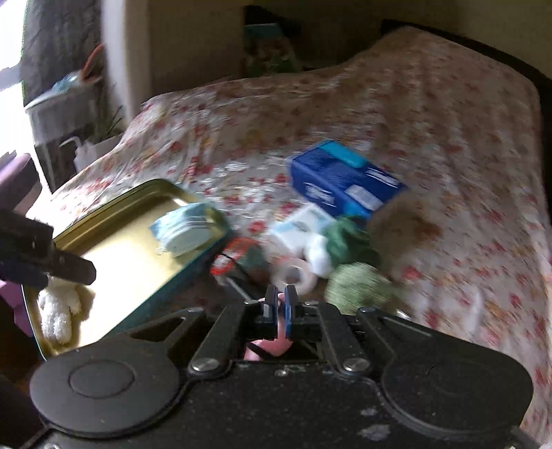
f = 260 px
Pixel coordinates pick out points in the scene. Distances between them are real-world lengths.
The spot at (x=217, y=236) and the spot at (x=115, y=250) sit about 15.6 centimetres from each other.
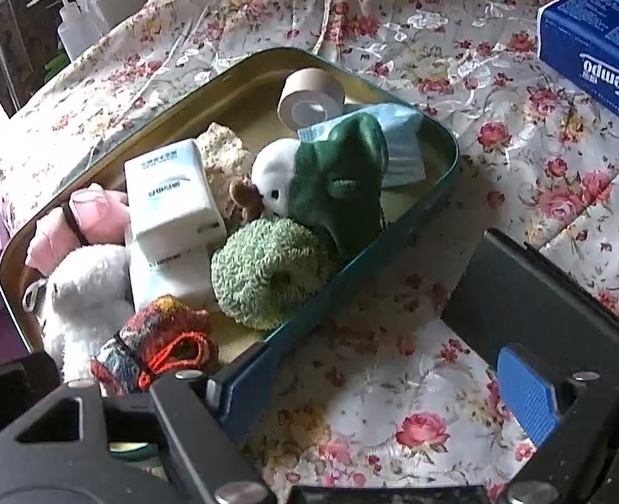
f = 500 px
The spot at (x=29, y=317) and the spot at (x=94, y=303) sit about 6.8 centimetres from each other.
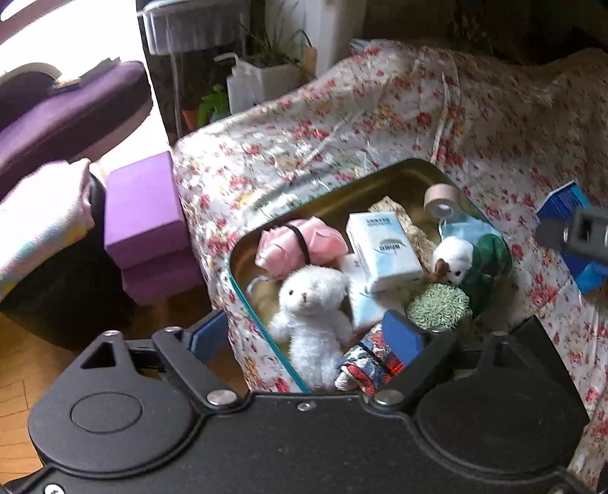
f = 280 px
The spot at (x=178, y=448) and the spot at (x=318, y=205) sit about 28.3 centimetres from each other.
